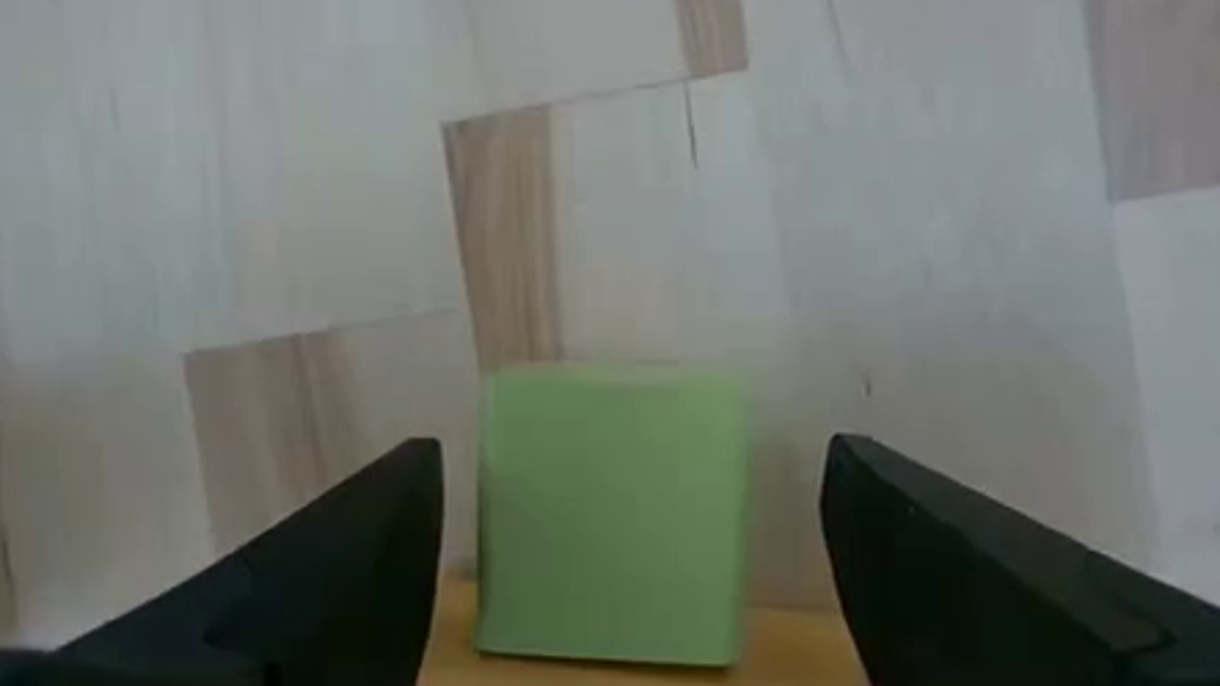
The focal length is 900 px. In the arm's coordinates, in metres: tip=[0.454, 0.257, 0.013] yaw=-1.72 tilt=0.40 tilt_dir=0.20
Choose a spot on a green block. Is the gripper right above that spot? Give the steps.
Green block: pixel (612, 508)
Spot straight below the gripper: (638, 478)
Offset right in the image: about -0.001 m
Offset up in the image: about 0.000 m
Image right, in the arm's axes = (cos(yaw), sin(yaw)) = (cos(-1.72), sin(-1.72)) = (-0.149, -0.989)
Image up, in the arm's axes = (-sin(yaw), cos(yaw)) = (0.989, -0.149)
Move = offset right * image right + offset up * image up = -0.001 * (-0.149, -0.989) + 0.000 * (0.989, -0.149) = (0.000, 0.001) m
Goal = tip + move = (0.454, 0.257) + (0.000, 0.001) = (0.454, 0.258) m
Distance to move = sqrt(0.000^2 + 0.001^2) = 0.001 m
Lined up (within 0.02 m)? 0.001 < 0.02, so yes
